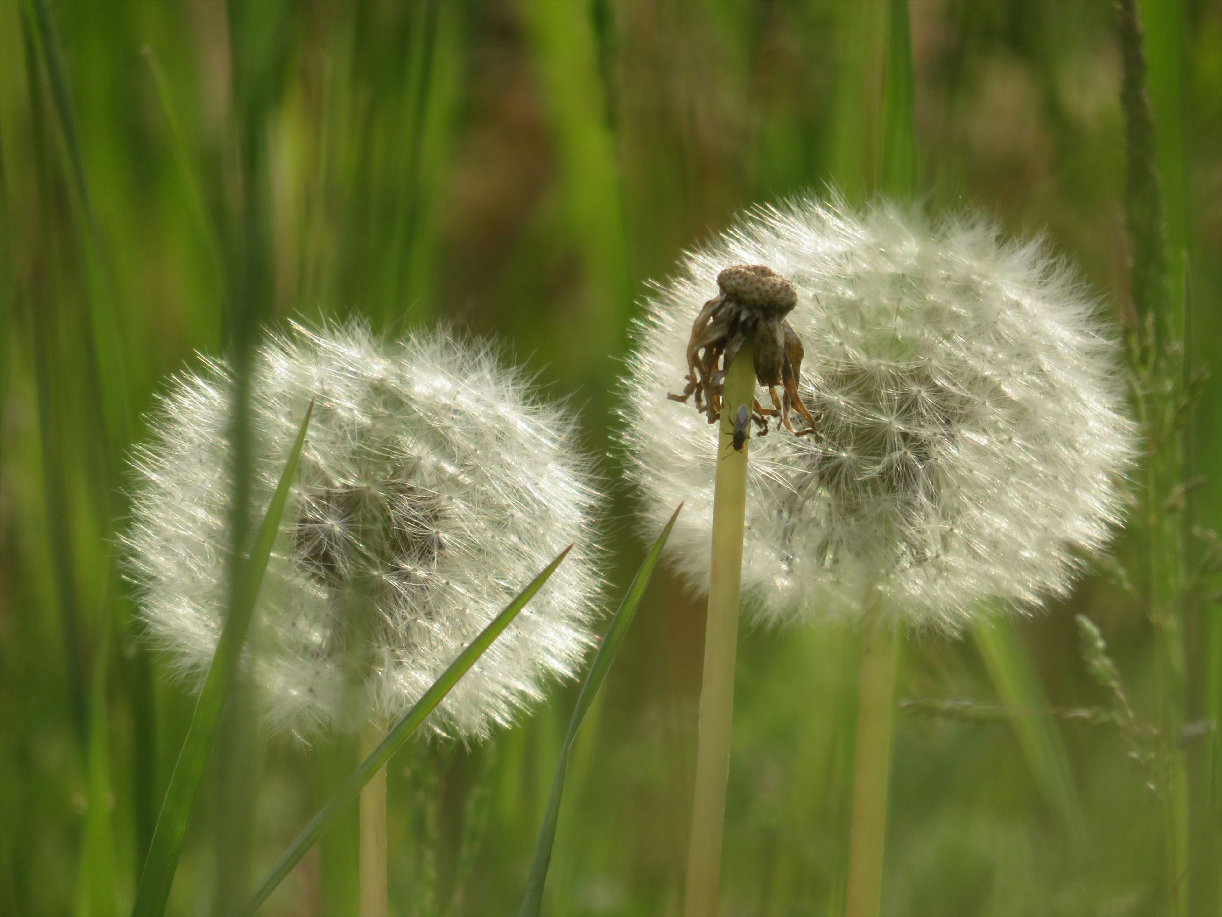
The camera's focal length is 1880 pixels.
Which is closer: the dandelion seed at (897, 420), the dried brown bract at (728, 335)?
That's the dried brown bract.
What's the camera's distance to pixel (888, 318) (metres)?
The depth is 0.183 m.
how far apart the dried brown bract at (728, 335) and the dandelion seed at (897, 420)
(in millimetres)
That's roughly 30 mm.
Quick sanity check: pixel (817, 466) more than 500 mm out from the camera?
No.
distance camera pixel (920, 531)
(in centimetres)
Around 18.0 cm.
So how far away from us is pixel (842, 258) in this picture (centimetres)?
The camera is 18.7 cm from pixel (842, 258).
